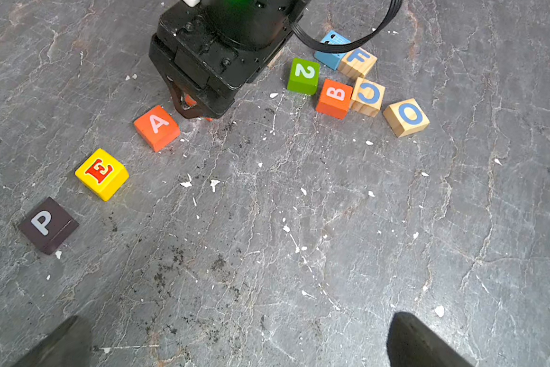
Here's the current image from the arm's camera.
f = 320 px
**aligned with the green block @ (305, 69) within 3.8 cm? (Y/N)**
N

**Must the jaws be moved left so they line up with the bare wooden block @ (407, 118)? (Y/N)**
N

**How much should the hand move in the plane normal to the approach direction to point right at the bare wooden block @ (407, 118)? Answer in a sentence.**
Move the gripper 16.4 cm right and 2.2 cm down.

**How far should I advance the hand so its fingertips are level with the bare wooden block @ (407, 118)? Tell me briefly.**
Roughly 23.2 cm.

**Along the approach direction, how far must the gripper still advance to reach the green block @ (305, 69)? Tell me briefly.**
Roughly 27.0 cm.

